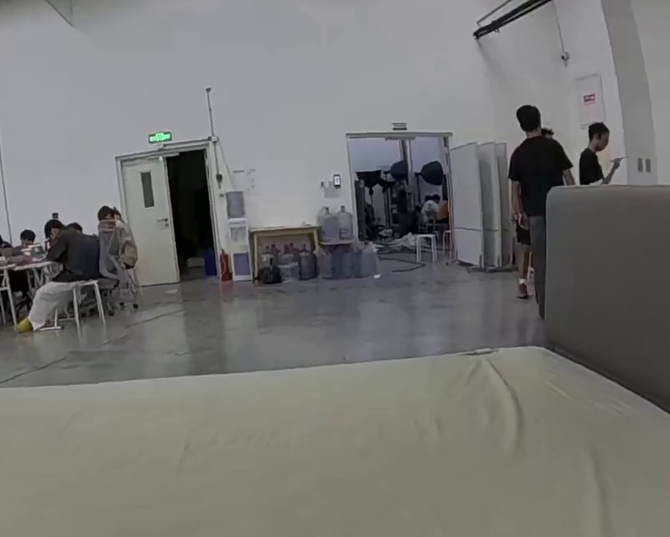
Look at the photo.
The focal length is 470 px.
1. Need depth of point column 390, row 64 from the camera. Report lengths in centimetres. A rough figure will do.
719 cm, roughly.
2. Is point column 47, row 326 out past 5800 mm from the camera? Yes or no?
no
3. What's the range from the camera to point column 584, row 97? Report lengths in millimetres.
7301 mm, roughly.
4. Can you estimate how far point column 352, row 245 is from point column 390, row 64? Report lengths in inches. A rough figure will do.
118 in or so.
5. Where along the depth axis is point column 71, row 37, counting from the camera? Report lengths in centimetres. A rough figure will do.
I'd say 614 cm.
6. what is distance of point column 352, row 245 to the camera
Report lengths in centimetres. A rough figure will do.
Roughly 672 cm from the viewpoint.
